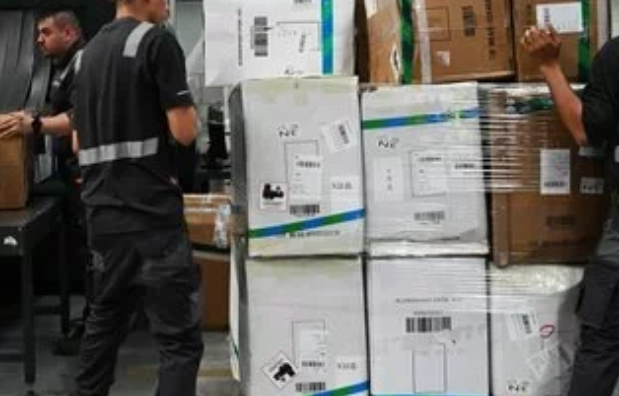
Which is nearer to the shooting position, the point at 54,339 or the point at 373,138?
the point at 373,138

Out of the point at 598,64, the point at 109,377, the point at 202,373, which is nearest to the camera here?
the point at 598,64

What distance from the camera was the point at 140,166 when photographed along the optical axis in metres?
3.04

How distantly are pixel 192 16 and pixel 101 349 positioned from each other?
948 cm

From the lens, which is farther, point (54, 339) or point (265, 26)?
point (54, 339)

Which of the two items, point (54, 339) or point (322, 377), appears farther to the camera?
point (54, 339)

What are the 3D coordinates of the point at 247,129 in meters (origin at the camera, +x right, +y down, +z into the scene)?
(-0.21, -0.24, 3.16)

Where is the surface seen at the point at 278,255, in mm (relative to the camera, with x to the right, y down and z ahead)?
(-107, 196, 3208)

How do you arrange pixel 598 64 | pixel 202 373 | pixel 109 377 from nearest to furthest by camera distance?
pixel 598 64 → pixel 109 377 → pixel 202 373

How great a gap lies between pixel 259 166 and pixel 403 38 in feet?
2.20

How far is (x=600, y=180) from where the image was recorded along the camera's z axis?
10.5ft

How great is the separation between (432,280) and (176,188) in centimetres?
94

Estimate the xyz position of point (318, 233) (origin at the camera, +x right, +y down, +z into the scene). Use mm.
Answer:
(28, 120, 3187)

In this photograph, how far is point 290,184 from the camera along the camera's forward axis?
318 cm

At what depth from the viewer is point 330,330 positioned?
3.27 meters

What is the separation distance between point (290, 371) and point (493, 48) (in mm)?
1331

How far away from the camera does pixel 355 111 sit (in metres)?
3.19

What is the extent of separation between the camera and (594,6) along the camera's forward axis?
3270 mm

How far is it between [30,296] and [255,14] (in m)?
1.59

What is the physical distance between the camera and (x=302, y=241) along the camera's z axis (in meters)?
3.19

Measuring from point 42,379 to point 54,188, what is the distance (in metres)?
0.92

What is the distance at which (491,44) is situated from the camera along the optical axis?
327 cm

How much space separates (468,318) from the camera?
3.28 m
